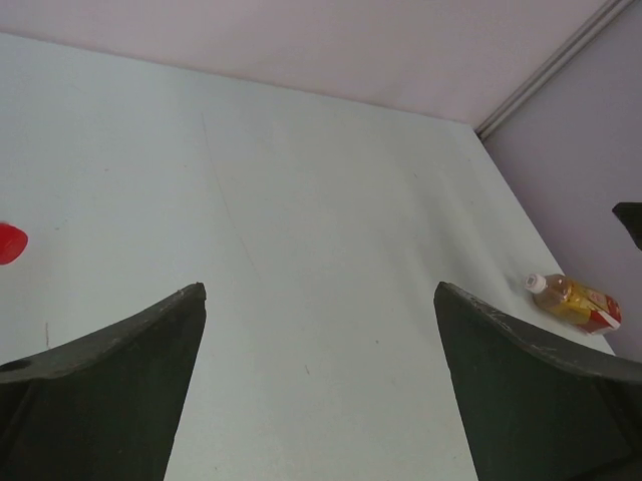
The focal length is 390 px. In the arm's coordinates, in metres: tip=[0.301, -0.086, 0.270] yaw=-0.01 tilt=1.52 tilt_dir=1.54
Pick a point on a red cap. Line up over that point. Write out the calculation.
Red cap: pixel (14, 239)
Where the gripper would land: (190, 424)
Gap right in the image ≈ -0.173 m
Gap up in the image ≈ 0.118 m
Image right, in the arm's axes = (cos(yaw), sin(yaw)) = (cos(-0.01), sin(-0.01)) = (1.000, -0.010)
Image up, in the arm's axes = (-sin(yaw), cos(yaw)) = (0.010, 1.000)
Move = gap right · image right + gap up · image up = -0.173 · (1.000, -0.010) + 0.118 · (0.010, 1.000) = (-0.172, 0.120) m
Target = tip + move = (0.301, -0.086) + (-0.172, 0.120) = (0.129, 0.034) m
Length of the move = √((-0.172)² + 0.120²) = 0.210 m
Lined up before moving (within 0.02 m)? 0.210 ≥ 0.02, so no
